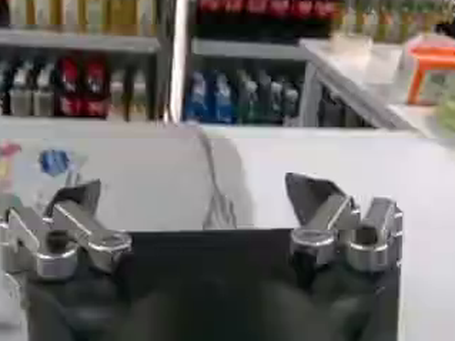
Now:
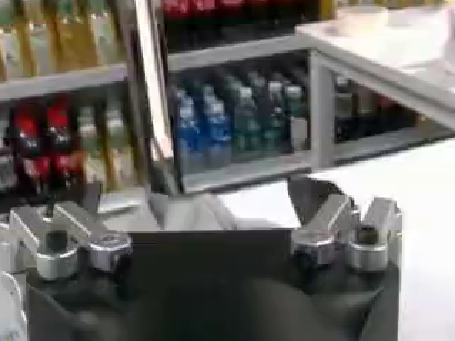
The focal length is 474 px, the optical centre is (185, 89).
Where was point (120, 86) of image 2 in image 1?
[150, 57]
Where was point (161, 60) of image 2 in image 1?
[188, 42]
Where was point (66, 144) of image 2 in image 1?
[97, 93]
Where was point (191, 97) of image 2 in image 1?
[206, 80]
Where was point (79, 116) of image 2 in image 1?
[112, 73]
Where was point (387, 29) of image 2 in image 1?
[366, 55]
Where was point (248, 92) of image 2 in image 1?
[254, 86]
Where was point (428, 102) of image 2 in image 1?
[372, 112]
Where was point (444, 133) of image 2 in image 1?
hidden
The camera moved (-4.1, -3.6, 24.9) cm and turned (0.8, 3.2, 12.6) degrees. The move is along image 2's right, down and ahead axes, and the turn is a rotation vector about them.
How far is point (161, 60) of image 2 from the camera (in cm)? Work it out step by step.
Same point in image 1: (188, 42)
Lens distortion: small
Corrected for the turn = (188, 42) rotated by (-0.8, -3.2, -12.6) degrees = (152, 52)
Parallax in x = 152 − 161 = -9 px, too small to triangulate
Depth ≈ 105.7 cm
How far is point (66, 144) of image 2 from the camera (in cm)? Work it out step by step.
Same point in image 1: (97, 93)
Lens distortion: small
Corrected for the turn = (97, 93) rotated by (-0.8, -3.2, -12.6) degrees = (73, 122)
Parallax in y = 122 − 144 = -22 px
Pixels from centre = 122 − 89 = 33 px
Depth = (focal length × move down − pixels from centre × move ahead) / parallax = (474 × (-3.6) − 33 × 24.9) / (-22) = (-1706.4 − 821.7) / (-22) = -2528.1 / (-22) = 114.9 cm
